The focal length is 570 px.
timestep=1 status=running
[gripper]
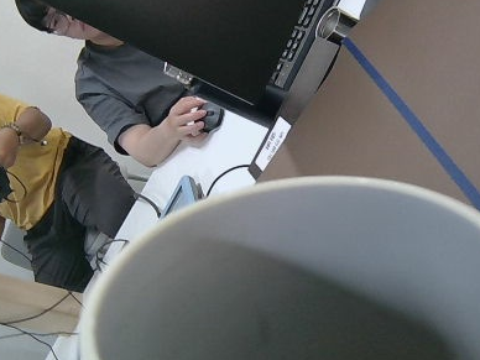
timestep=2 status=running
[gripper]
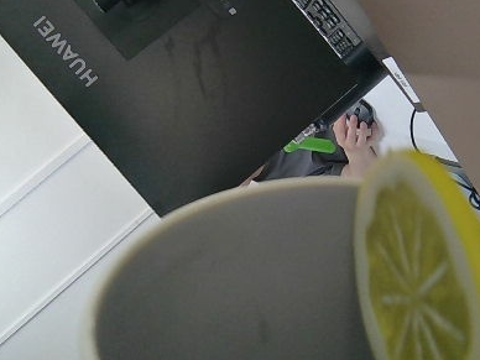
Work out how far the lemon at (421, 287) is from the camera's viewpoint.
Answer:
That's 5 in.
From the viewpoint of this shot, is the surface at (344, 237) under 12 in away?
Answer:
yep
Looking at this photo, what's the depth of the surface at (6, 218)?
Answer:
The depth is 94 in.
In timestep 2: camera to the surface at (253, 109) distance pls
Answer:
I'd say 29 in.
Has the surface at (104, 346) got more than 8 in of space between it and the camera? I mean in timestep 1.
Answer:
nope
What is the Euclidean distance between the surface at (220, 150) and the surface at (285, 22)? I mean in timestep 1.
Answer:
Looks like 19 in.
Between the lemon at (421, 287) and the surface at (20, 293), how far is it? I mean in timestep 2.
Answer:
About 101 in, straight-line.
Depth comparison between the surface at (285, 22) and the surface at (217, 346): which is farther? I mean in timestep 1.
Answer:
The surface at (285, 22) is further.
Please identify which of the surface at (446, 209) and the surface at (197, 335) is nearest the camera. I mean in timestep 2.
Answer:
the surface at (446, 209)
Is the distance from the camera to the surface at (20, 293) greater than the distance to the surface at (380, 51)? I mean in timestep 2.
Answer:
yep
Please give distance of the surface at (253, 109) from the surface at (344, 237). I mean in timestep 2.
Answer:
They're about 24 in apart.
